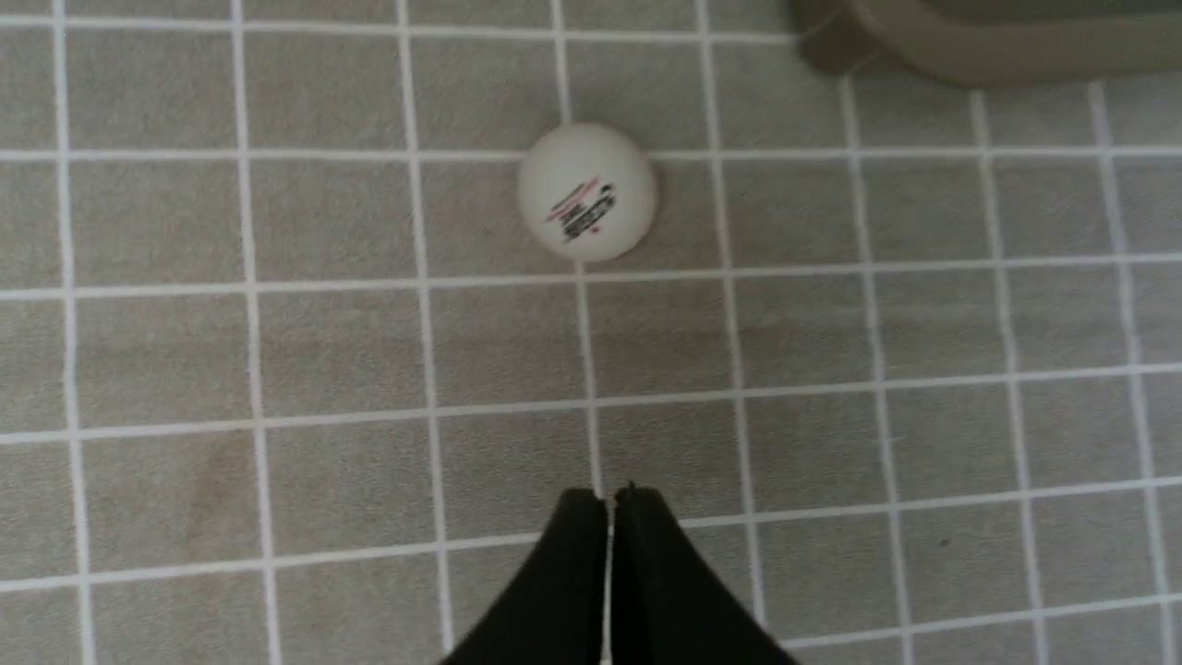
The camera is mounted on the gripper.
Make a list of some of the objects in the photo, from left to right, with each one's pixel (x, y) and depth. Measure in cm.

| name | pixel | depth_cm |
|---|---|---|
| white ping pong ball | [586, 192] | 22.3 |
| brown plastic container | [966, 42] | 19.0 |

